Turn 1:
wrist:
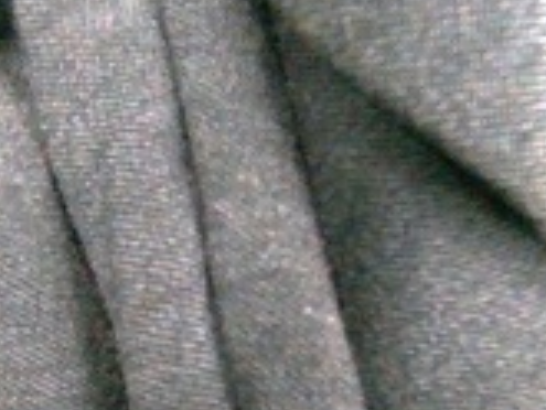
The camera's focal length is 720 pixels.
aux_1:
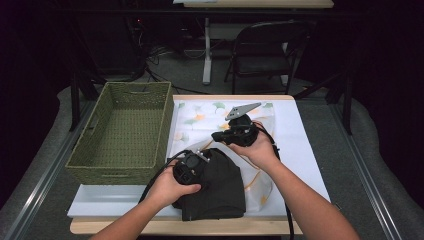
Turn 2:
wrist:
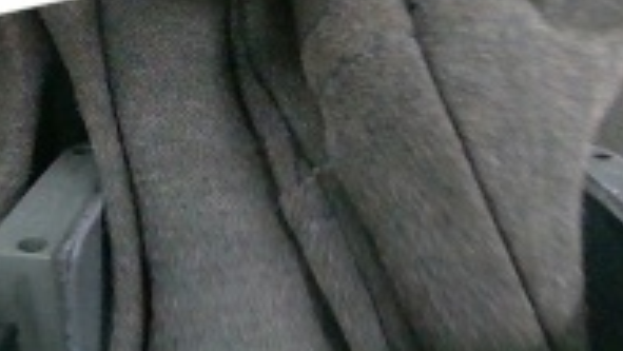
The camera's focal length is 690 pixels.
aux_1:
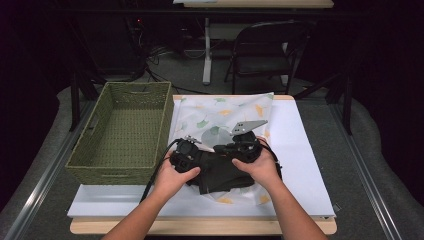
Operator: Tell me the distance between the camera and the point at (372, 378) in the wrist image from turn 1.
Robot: 67 mm.
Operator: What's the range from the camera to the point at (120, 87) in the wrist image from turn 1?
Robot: 66 mm.
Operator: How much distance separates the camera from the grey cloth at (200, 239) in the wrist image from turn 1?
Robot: 65 mm.
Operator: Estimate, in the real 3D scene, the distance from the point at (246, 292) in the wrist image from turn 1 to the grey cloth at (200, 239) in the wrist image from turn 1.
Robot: 6 mm.
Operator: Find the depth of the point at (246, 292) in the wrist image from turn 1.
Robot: 64 mm.
